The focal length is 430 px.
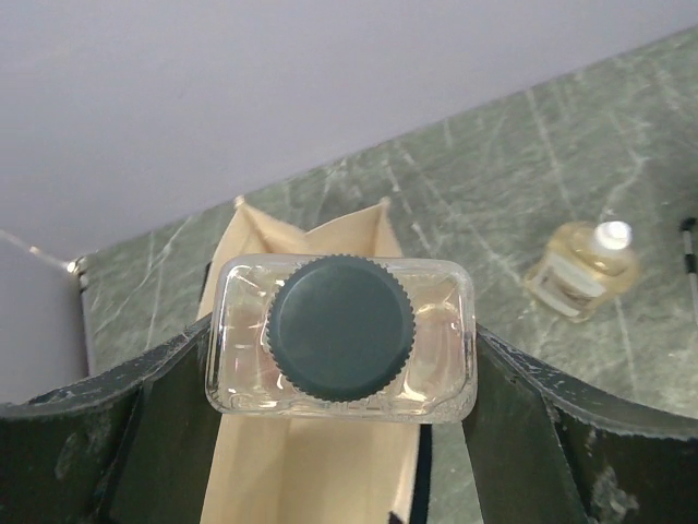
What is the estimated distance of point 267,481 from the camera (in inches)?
18.12

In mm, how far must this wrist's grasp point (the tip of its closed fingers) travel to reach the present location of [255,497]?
362

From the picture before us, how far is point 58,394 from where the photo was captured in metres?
0.077

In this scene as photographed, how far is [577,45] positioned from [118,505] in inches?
31.87

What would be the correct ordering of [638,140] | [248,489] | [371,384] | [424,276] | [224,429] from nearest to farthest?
[371,384] < [424,276] < [224,429] < [248,489] < [638,140]

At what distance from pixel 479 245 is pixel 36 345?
615mm

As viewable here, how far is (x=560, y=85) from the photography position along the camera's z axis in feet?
2.301

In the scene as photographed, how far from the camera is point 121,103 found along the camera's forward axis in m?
0.480

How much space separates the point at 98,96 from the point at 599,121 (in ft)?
2.297

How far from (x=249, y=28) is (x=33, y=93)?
233mm

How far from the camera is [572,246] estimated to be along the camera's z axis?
433mm

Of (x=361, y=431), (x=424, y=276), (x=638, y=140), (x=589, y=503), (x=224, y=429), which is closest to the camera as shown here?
(x=589, y=503)

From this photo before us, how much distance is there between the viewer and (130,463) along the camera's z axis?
0.244 ft

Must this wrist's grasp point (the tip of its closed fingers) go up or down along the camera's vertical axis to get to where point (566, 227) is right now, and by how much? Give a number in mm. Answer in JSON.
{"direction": "up", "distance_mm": 59}

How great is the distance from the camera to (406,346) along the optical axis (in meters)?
0.096

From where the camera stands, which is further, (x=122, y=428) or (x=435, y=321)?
(x=435, y=321)

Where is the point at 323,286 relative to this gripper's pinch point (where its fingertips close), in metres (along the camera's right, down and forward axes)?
(-0.007, -0.014, -0.052)

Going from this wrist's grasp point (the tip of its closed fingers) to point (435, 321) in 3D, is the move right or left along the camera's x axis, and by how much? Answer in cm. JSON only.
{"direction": "right", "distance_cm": 2.2}

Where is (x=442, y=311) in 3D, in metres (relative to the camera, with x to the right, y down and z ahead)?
(0.025, 0.012, 0.113)

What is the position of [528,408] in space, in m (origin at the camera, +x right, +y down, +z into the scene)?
(0.035, 0.028, 0.083)

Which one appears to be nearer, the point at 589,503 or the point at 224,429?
the point at 589,503

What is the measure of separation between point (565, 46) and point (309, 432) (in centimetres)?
67.9

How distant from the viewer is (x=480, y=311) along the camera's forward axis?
1.869 ft

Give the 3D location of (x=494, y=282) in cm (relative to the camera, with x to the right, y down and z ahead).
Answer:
(20.1, 2.4, 58.4)

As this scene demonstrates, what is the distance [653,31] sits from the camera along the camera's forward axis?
695 millimetres

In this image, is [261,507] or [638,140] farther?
[638,140]

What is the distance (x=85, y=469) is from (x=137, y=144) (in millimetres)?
559
